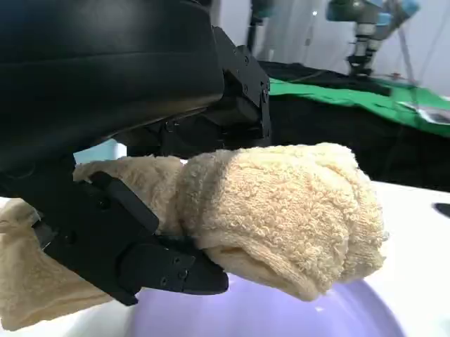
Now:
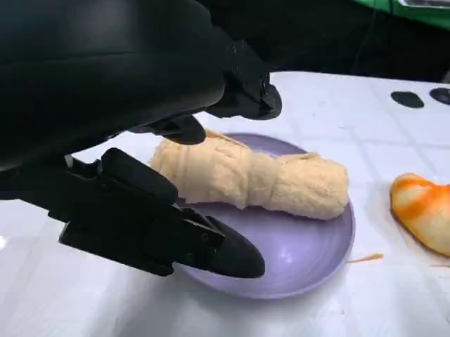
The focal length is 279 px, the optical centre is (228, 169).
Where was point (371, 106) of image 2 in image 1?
[413, 216]
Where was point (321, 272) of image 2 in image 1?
out of view
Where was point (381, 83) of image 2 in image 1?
[420, 193]
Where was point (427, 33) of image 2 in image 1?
out of view
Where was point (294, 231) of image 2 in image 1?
out of view
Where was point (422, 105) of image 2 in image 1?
out of view
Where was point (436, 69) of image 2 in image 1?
out of view
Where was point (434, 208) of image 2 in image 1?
out of view
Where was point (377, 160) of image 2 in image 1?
[435, 283]
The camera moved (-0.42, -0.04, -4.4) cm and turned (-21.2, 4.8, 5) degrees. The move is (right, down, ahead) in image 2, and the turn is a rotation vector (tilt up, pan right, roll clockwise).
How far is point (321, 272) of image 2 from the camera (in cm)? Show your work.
In image 1: out of view, so can't triangulate
Depth: about 22.3 cm
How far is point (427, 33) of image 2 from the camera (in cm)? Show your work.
In image 1: out of view, so can't triangulate
Depth: about 68.6 cm
